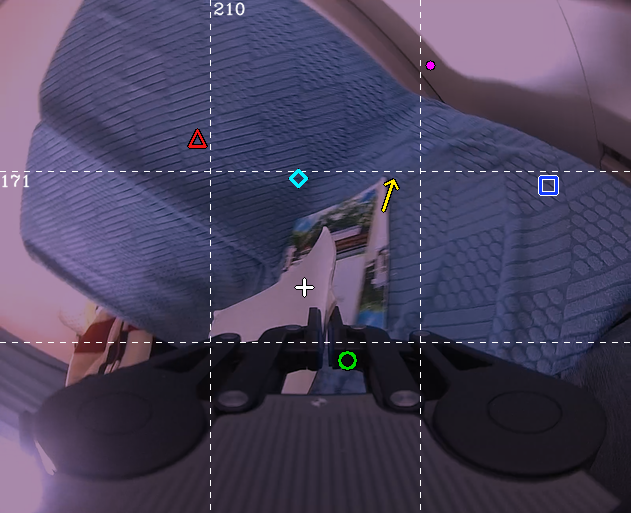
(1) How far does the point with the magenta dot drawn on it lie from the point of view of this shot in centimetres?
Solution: approx. 40.7 cm
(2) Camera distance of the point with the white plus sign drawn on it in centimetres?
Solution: approx. 17.6 cm
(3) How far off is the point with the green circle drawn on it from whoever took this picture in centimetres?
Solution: approx. 9.1 cm
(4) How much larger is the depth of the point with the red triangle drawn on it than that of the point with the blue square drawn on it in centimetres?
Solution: approx. 19.2 cm
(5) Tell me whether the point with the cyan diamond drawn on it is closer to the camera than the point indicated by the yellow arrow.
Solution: no
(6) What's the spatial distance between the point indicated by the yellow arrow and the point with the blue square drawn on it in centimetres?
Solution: approx. 18.7 cm
